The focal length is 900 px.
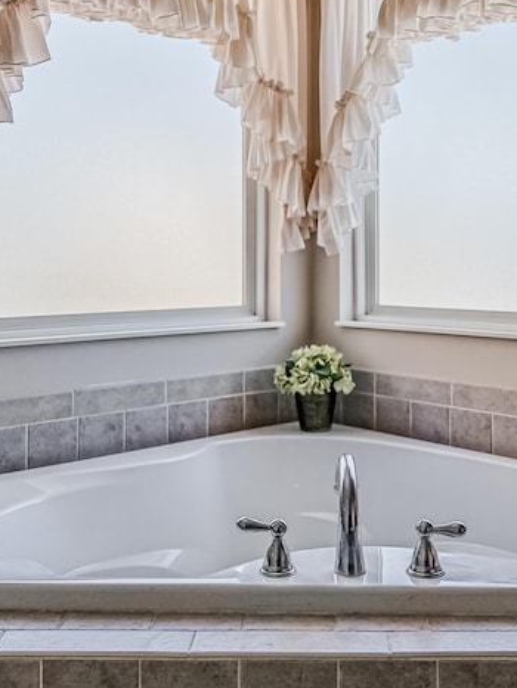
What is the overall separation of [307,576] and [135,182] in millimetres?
1579

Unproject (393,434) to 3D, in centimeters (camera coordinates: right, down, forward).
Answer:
(45, 30, 303)

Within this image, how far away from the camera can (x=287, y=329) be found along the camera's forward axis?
326 centimetres

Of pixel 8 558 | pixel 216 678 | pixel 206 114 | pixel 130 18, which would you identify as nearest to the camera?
pixel 216 678

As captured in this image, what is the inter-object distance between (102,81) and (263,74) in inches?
20.9

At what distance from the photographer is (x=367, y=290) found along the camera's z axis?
3.22m

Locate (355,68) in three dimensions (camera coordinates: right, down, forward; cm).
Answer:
(33, -93, 293)

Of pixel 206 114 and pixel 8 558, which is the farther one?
pixel 206 114

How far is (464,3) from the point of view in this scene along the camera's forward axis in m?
2.53

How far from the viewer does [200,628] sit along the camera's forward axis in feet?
5.26

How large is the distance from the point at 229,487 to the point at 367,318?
2.61 feet

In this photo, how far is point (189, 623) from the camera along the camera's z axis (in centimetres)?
162

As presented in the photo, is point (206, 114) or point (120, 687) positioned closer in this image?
point (120, 687)

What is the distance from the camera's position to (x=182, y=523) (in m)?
2.70

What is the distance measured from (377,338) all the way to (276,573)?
1.47 m

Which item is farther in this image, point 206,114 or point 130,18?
point 206,114

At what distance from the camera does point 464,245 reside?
2.90m

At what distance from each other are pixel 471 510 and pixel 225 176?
55.1 inches

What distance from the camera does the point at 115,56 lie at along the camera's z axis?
2.79 metres

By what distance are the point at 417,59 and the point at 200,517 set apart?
1.67 m

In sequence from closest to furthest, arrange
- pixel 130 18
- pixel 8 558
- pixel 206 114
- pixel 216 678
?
pixel 216 678
pixel 8 558
pixel 130 18
pixel 206 114

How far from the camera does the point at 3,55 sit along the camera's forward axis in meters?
2.29

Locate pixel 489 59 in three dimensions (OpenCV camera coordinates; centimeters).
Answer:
(74, -91, 276)
